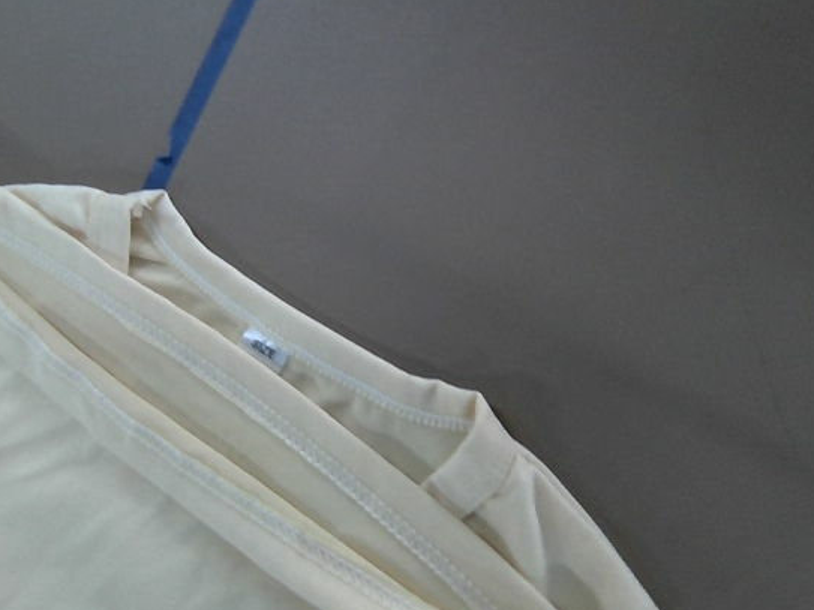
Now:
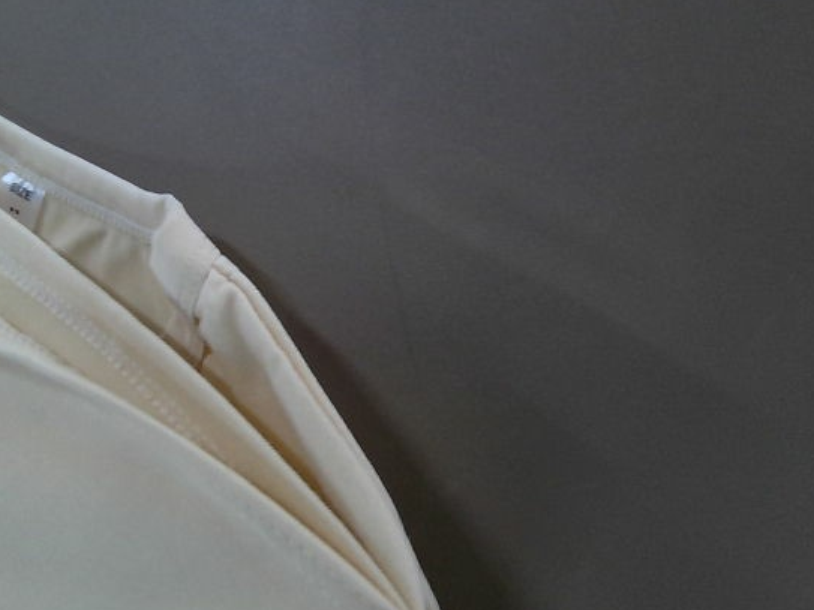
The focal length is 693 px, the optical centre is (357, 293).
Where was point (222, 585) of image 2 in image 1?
out of view
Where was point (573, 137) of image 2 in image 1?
out of view
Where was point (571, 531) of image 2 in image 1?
out of view
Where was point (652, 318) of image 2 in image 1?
out of view
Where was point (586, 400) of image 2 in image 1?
out of view
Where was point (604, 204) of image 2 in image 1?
out of view
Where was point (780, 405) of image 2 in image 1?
out of view
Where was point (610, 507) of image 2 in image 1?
out of view
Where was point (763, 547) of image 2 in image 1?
out of view
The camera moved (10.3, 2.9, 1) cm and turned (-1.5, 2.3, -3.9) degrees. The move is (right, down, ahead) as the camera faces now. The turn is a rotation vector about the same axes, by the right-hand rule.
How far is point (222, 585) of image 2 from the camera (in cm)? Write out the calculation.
Same point in image 1: out of view, so can't triangulate
Depth by eye ≈ 17.2 cm
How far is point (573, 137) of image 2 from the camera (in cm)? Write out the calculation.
Same point in image 1: out of view, so can't triangulate
Depth by eye ≈ 19.8 cm
